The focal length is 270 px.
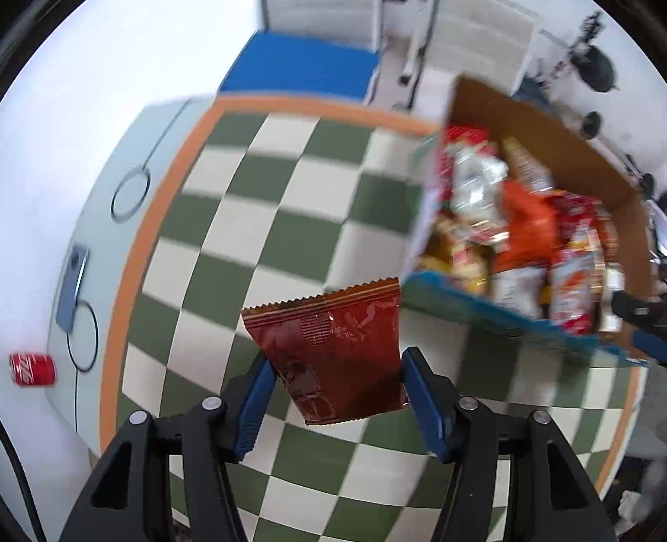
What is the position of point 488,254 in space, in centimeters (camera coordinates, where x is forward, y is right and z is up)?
(23.2, 15.4, 1.8)

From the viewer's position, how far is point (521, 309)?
0.733ft

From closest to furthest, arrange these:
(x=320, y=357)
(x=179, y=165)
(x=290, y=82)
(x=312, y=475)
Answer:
(x=320, y=357)
(x=312, y=475)
(x=179, y=165)
(x=290, y=82)

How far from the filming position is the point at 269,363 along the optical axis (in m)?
0.111

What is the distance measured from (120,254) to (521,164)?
565 millimetres

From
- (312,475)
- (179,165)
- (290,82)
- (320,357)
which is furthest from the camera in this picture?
(290,82)

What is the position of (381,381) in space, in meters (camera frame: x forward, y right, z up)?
(0.116, 0.023, -0.052)

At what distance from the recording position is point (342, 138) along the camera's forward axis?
0.321 meters

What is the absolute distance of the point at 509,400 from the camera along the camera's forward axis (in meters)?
0.227

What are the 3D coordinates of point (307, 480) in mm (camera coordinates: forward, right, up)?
(221, -29, -227)

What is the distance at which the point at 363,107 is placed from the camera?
1.101 ft

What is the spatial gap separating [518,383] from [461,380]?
0.081m

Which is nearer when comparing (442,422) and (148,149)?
(442,422)

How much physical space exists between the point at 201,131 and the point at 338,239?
0.980 ft

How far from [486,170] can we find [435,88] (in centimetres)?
74.4

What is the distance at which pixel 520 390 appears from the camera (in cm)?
22.8

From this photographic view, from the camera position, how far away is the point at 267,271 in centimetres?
28.1

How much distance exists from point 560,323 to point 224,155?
1.541ft

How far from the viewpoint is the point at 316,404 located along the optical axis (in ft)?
0.410

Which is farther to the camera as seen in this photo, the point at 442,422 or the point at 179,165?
the point at 179,165

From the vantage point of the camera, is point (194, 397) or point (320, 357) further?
point (194, 397)

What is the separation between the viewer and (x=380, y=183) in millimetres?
301

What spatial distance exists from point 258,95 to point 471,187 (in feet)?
1.168
